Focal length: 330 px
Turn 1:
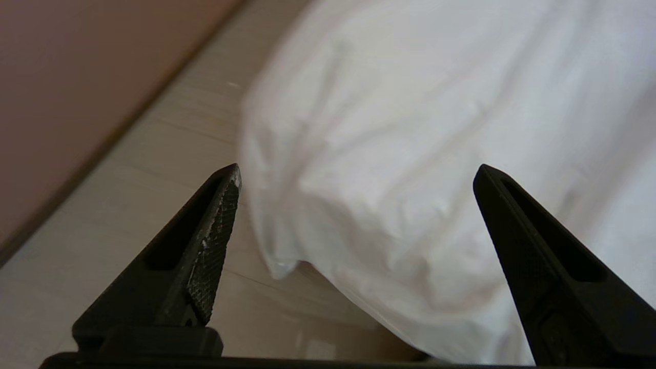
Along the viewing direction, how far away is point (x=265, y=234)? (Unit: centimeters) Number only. 56.8
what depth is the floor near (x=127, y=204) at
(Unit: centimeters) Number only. 100.0
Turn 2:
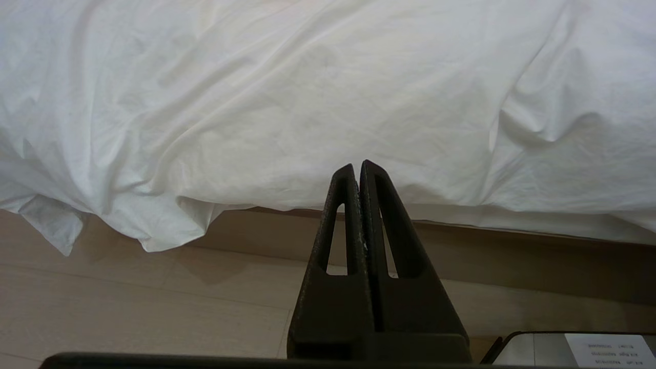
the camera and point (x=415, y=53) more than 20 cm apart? Yes.
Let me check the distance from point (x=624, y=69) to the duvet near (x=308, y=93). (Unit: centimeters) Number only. 31.6
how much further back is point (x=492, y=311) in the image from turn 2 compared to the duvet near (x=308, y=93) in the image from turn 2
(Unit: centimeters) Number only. 39.6
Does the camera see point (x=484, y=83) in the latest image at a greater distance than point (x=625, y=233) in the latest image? No.
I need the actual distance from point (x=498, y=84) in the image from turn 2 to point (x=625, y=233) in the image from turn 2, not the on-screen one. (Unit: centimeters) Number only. 33.6
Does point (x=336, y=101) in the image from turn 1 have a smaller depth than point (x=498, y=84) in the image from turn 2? No.
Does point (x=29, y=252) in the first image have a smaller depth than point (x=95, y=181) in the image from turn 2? No.
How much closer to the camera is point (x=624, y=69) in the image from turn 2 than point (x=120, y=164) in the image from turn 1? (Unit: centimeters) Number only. 73.6
